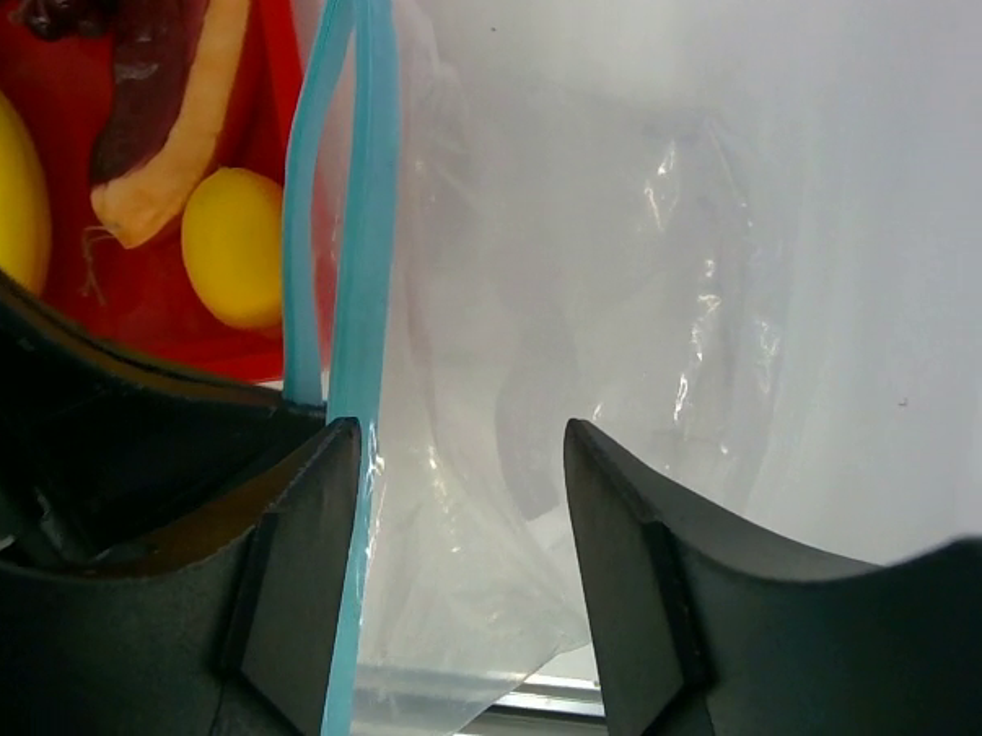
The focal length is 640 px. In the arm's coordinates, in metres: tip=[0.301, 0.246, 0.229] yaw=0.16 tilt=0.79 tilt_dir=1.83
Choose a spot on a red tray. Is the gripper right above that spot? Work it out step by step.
Red tray: at (57, 83)
Where the gripper would land: (503, 353)
Gap right in the image ≈ -0.250 m
Gap up in the image ≈ 0.155 m
Image right, in the arm's axes = (cos(yaw), sin(yaw)) = (cos(0.16), sin(0.16)) = (0.987, 0.159)
Image up, in the arm's axes = (-sin(yaw), cos(yaw)) = (-0.159, 0.987)
Move = gap right × image right + gap up × image up = -0.250 × (0.987, 0.159) + 0.155 × (-0.159, 0.987) = (-0.271, 0.113) m
Goal = tip + move = (0.301, 0.246) + (-0.271, 0.113) = (0.030, 0.359) m
Distance to move = √((-0.271)² + 0.113²) = 0.294 m
Lined up (within 0.02 m)? 0.294 ≥ 0.02, so no
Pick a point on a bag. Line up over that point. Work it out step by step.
Bag: at (686, 191)
Where the gripper would land: (503, 353)
Gap right in the image ≈ 0.100 m
Gap up in the image ≈ 0.088 m
Image right, in the arm's axes = (cos(yaw), sin(yaw)) = (cos(0.16), sin(0.16)) = (0.987, 0.159)
Image up, in the arm's axes = (-sin(yaw), cos(yaw)) = (-0.159, 0.987)
Move = gap right × image right + gap up × image up = 0.100 × (0.987, 0.159) + 0.088 × (-0.159, 0.987) = (0.085, 0.103) m
Goal = tip + move = (0.301, 0.246) + (0.085, 0.103) = (0.386, 0.349) m
Distance to move = √(0.085² + 0.103²) = 0.134 m
Already lined up (within 0.02 m)? 0.134 ≥ 0.02, so no
